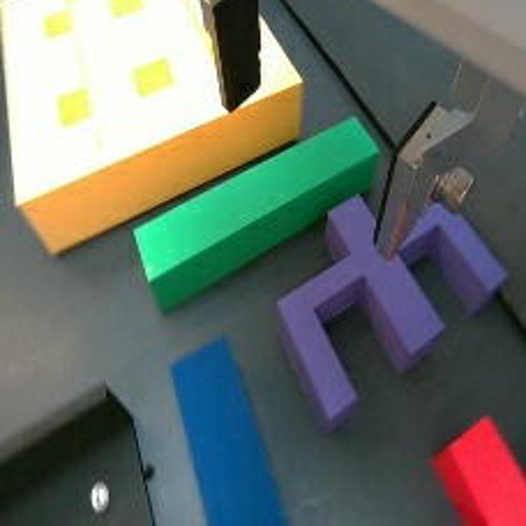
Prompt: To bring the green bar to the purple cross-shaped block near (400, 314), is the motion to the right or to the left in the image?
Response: right

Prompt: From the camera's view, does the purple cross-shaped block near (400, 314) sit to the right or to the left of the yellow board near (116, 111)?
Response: right

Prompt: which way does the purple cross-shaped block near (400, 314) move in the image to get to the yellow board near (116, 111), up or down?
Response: up

